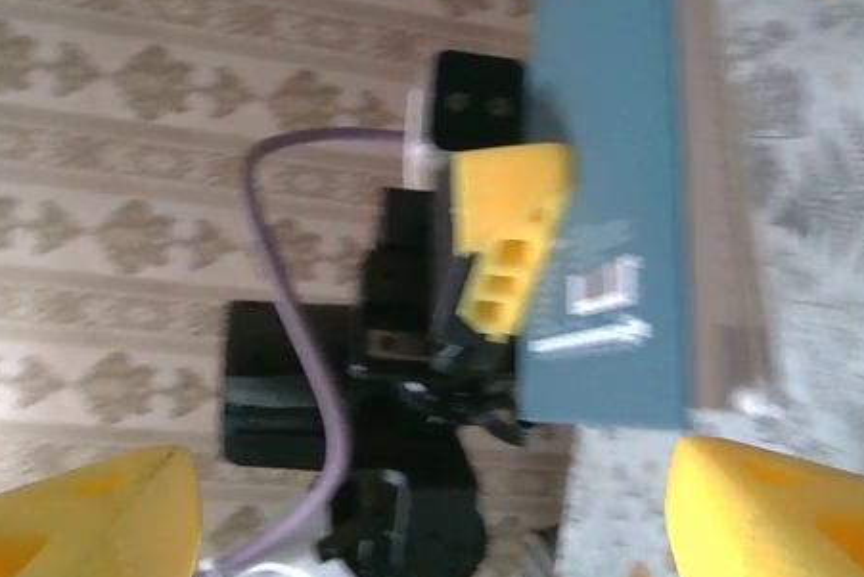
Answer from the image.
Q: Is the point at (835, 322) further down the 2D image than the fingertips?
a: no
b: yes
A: a
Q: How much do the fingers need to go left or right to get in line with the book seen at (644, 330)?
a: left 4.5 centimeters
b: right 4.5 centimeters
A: b
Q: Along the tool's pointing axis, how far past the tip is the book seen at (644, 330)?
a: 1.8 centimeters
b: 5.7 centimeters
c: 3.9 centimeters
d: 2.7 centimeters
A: b
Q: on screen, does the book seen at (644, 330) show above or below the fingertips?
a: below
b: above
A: b
